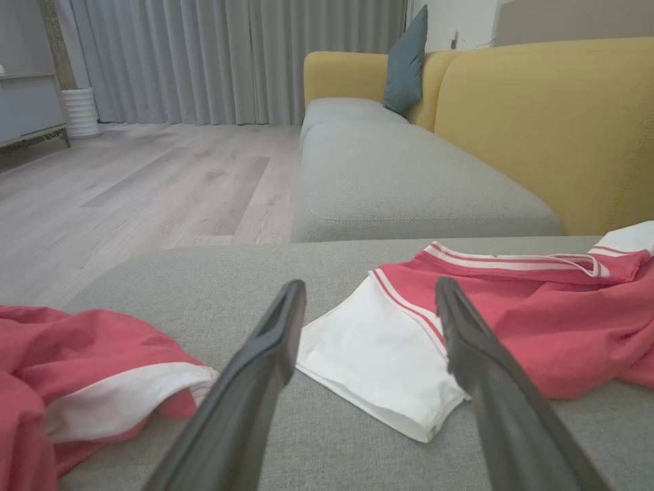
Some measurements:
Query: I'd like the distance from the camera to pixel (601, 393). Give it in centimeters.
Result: 21 centimetres
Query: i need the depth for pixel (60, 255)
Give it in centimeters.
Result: 120 centimetres
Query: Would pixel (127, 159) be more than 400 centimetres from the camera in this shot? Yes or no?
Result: no
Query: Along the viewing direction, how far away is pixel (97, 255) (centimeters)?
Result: 120 centimetres
